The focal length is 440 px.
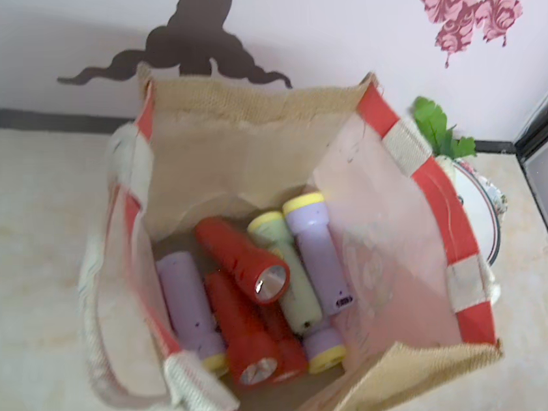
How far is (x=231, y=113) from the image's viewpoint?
1.106ft

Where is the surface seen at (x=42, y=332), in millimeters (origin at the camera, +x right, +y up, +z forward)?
(-197, -110, 442)

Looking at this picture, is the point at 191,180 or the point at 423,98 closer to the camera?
the point at 191,180

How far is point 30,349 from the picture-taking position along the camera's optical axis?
433 millimetres

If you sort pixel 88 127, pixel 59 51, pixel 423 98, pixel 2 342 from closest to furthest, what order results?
pixel 2 342 → pixel 59 51 → pixel 88 127 → pixel 423 98

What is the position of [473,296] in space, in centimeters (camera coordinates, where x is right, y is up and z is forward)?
(14.9, -6.3, 29.9)

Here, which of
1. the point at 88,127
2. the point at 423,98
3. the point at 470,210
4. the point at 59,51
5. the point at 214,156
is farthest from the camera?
the point at 423,98

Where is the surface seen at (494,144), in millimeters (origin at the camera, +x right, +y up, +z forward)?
(435, 116, 803)

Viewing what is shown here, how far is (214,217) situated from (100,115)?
0.215m

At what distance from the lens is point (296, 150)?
40.3 cm

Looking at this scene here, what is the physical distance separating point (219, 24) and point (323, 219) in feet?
0.764

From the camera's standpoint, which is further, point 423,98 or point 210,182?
point 423,98

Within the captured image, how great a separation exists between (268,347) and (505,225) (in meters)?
0.473

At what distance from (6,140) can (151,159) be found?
11.51 inches

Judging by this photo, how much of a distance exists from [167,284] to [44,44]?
25.5 centimetres

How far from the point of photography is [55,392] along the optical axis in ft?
1.377

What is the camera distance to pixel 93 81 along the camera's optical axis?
1.836 feet

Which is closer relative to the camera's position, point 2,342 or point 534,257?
point 2,342

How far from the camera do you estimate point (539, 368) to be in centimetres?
54.4

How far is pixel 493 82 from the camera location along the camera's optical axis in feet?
2.268

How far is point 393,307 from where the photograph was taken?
0.388 metres

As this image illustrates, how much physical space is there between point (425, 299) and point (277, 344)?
0.166 metres

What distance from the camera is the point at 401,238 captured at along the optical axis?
1.246ft
